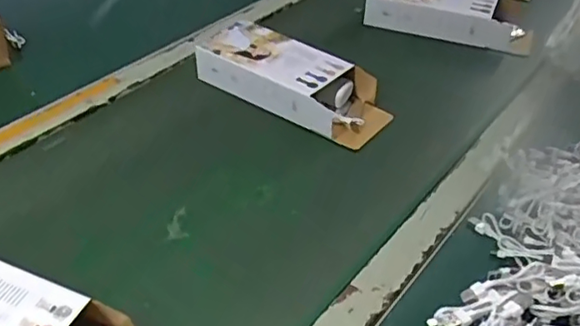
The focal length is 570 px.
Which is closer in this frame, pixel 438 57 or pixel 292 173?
pixel 292 173

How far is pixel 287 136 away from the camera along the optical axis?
2.316 feet

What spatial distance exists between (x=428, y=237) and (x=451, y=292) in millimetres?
73

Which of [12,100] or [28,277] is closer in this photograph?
[28,277]

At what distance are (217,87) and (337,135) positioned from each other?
0.18m

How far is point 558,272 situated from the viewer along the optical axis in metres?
0.48

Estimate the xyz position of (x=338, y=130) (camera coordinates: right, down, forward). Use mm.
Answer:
(58, -38, 686)

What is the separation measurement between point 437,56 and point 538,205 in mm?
376

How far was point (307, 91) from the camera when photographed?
0.66 metres

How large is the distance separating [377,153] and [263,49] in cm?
19.8

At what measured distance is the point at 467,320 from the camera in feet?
1.52

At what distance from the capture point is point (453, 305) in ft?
1.61

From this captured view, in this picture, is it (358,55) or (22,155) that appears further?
(358,55)

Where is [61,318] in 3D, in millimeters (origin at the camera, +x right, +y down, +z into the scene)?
(-172, 117, 431)

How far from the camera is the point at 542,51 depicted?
0.79 metres

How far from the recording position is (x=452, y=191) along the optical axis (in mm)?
621

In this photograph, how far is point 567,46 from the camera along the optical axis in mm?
761

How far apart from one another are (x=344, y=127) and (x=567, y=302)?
0.32 meters

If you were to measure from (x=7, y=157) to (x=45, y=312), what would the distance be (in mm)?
273

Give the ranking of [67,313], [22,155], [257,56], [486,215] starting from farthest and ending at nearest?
[257,56]
[22,155]
[486,215]
[67,313]

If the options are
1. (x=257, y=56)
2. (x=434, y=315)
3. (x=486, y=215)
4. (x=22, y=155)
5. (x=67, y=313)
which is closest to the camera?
(x=67, y=313)

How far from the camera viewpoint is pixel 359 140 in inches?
27.05

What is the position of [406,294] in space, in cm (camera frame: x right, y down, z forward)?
(10.3, 11.8, 50.9)
